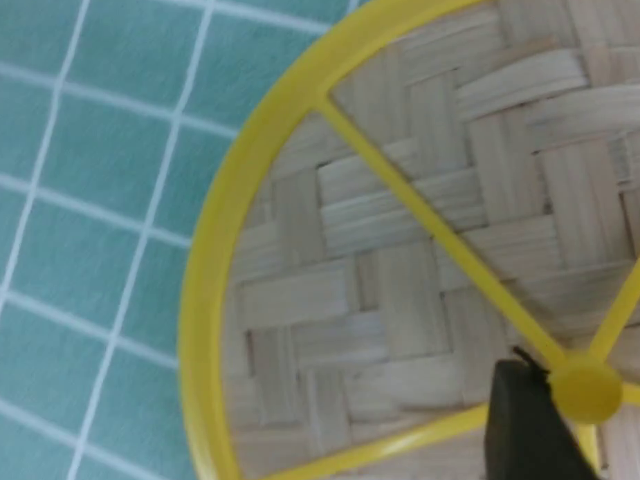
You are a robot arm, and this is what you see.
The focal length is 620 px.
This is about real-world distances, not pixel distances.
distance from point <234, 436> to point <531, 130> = 4 in.
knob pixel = <587, 392>
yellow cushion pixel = Can't see any yellow cushion.
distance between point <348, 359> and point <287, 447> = 1 in.
